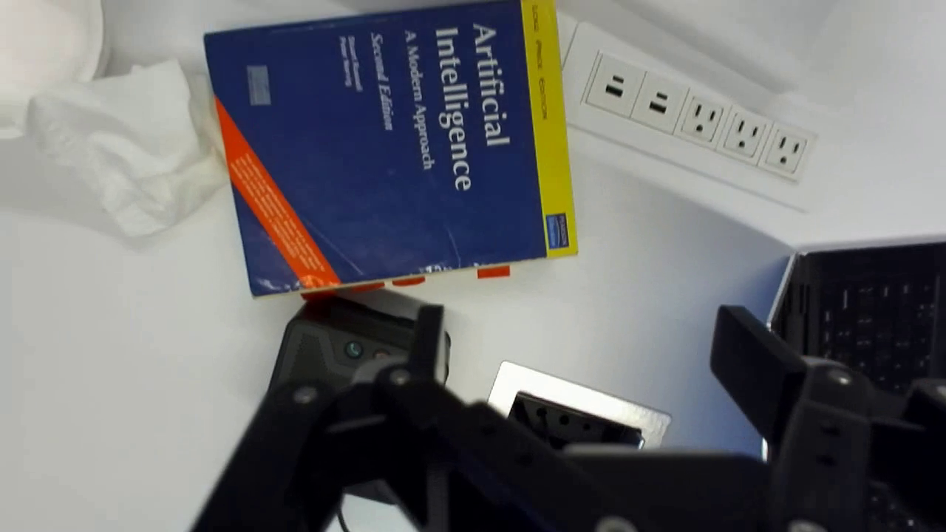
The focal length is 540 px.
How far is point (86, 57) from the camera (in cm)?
39.4
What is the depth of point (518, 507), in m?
0.08
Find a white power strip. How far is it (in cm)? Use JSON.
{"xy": [686, 121], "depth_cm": 44.3}
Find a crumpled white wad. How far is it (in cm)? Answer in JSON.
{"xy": [140, 148], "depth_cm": 37.2}
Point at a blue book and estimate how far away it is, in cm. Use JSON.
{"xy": [392, 148], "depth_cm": 38.6}
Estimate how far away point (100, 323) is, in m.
0.43
